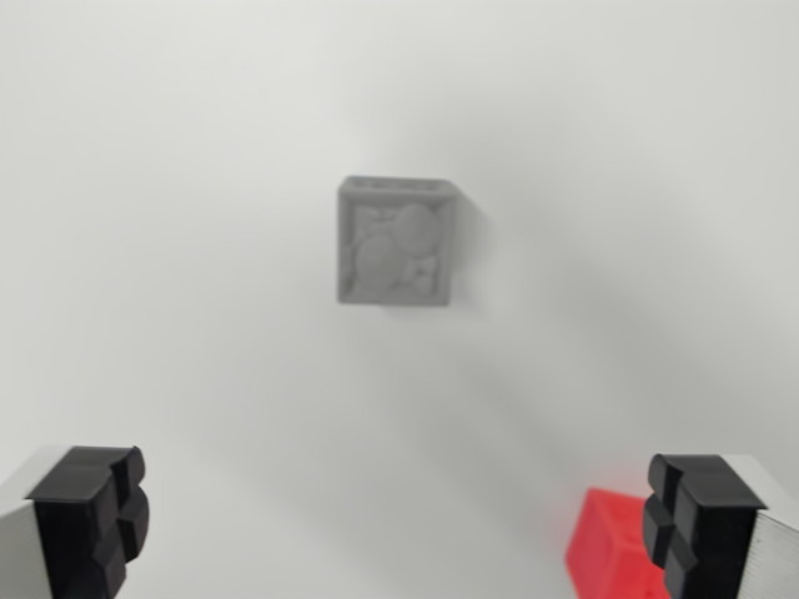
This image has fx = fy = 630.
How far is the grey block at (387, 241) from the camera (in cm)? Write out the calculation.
Actual size ≈ 5.2 cm
Opposite edges: (339, 239), (451, 244)
Size in the image = sqrt((451 - 339)^2 + (244 - 239)^2) = 112 px
Depth = focal length * actual size / size in the image = 630 * 5.2 / 112 = 29.2 cm
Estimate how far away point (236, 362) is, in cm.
36.1
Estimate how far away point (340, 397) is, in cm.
36.7
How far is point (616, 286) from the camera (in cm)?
34.9
